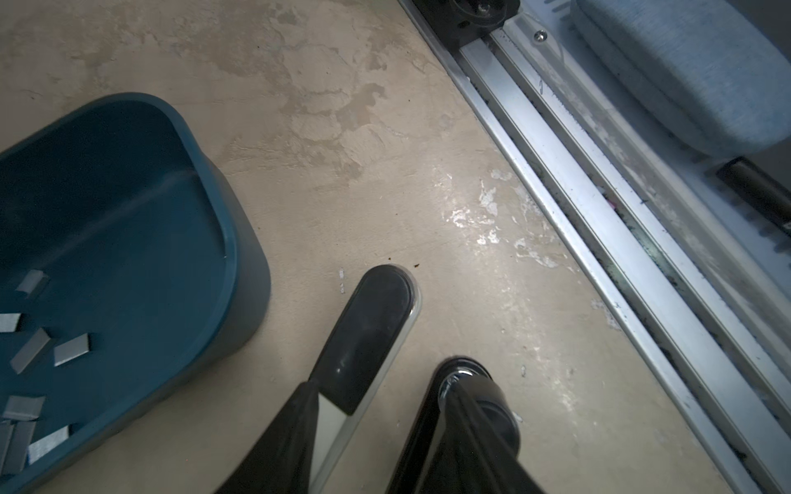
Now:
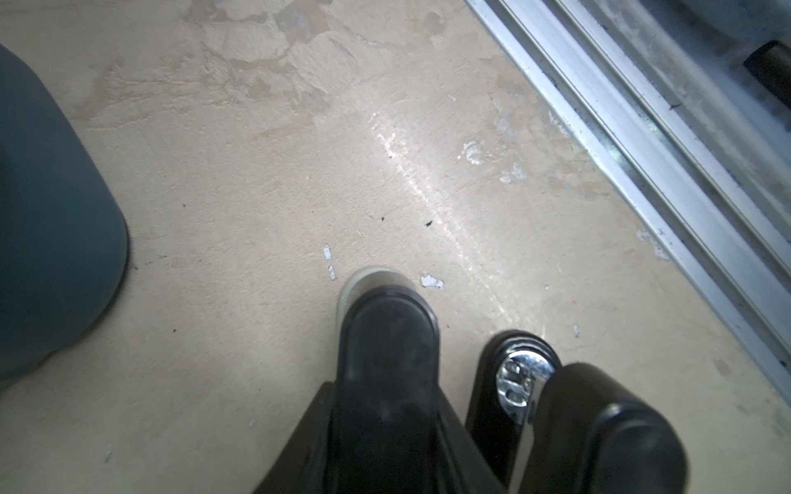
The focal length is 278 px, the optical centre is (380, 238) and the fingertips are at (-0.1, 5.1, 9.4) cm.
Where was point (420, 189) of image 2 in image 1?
[414, 240]
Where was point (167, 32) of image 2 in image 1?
[270, 119]
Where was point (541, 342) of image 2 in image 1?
[482, 368]
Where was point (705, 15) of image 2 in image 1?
[674, 131]
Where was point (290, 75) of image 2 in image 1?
[338, 151]
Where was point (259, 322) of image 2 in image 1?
[289, 312]
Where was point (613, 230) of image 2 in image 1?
[569, 295]
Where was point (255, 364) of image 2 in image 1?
[281, 340]
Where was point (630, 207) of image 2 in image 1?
[589, 279]
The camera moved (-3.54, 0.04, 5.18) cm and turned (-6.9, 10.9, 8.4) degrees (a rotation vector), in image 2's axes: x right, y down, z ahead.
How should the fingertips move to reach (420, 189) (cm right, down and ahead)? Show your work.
Same point in image 1: (414, 240)
Lens distortion: small
Corrected for the turn = (414, 240) rotated by (6.9, -10.9, -8.4) degrees = (359, 205)
Shift in x = 359 - 420 = -61 px
Pixels from centre = 359 - 380 = -21 px
Depth = (focal length × move right - pixels from centre × move ahead) / shift = (278 × (-3.54) - (-21) × 5.18) / (-61) = (-984.12 - (-108.78)) / (-61) = -875.34 / (-61) = 14.3 cm
Right of the camera ≈ 2.1 cm
Down from the camera ≈ -2.3 cm
Offset = (right, down, depth) - fingertips = (2.1, -2.3, 14.3) - (-0.1, 5.1, 9.4) = (2.2, -7.4, 4.9) cm
Between the fingers? no
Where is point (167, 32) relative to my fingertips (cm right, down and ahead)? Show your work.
Same point in image 1: (270, 119)
Lens distortion: small
Corrected for the turn = (270, 119) rotated by (6.9, -10.9, -8.4) degrees = (171, 86)
Shift in y = 86 - 32 = 54 px
Pixels from centre = 86 - 238 = -152 px
Depth = (focal length × move down - pixels from centre × move ahead) / shift = (278 × 0.04 - (-152) × 5.18) / 54 = (11.12 - (-787.36)) / 54 = 798.48 / 54 = 14.8 cm
Right of the camera ≈ -11.3 cm
Down from the camera ≈ -10.3 cm
Offset = (right, down, depth) - fingertips = (-11.3, -10.3, 14.8) - (-0.1, 5.1, 9.4) = (-11.2, -15.4, 5.4) cm
Between the fingers? no
